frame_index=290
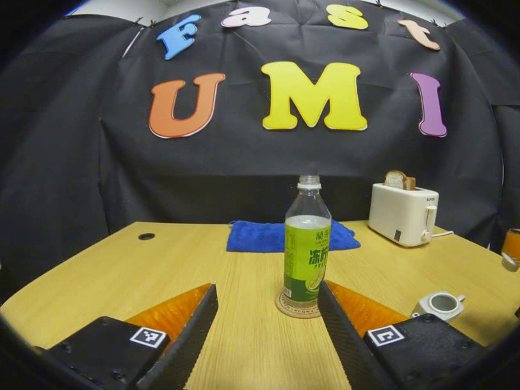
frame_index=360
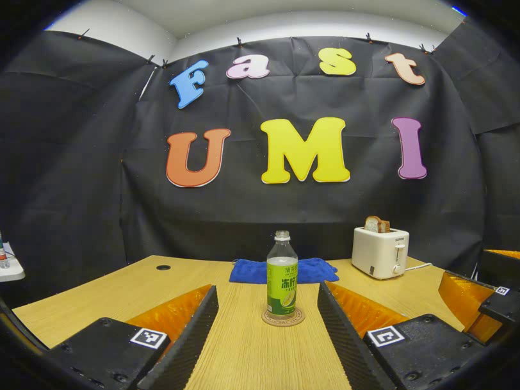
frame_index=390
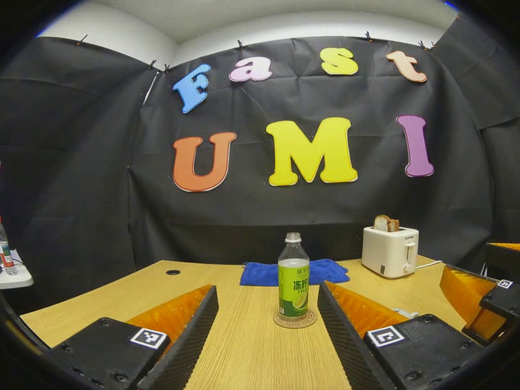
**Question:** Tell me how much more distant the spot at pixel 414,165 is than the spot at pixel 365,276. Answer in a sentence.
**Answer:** It's 10.0 centimetres farther away.

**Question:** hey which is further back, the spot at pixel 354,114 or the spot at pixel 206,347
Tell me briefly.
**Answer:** The spot at pixel 354,114, by depth.

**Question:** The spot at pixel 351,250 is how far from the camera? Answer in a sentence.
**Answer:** It's about 68.2 centimetres away.

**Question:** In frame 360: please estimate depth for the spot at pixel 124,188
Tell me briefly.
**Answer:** 77.6 centimetres from the camera.

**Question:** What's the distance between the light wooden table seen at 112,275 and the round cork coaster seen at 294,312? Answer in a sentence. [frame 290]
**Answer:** My estimate is 34.7 centimetres.

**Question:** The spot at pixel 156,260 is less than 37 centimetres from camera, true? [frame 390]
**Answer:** no

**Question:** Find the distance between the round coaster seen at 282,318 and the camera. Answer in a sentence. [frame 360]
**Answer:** It's about 32.6 centimetres away.

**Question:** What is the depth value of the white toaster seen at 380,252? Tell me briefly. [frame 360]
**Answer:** Somewhere near 47.3 centimetres.

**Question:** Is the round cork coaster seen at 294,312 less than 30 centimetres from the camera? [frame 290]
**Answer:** yes

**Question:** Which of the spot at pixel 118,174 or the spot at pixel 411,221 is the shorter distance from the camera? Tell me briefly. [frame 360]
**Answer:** The spot at pixel 411,221.

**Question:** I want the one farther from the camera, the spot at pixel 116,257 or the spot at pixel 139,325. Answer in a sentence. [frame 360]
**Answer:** The spot at pixel 116,257 is the farther one.

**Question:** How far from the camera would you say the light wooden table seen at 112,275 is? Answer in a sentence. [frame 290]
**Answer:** I'd estimate 29.3 centimetres.

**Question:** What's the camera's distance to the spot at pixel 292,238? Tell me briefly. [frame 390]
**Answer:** Maybe 35.7 centimetres.

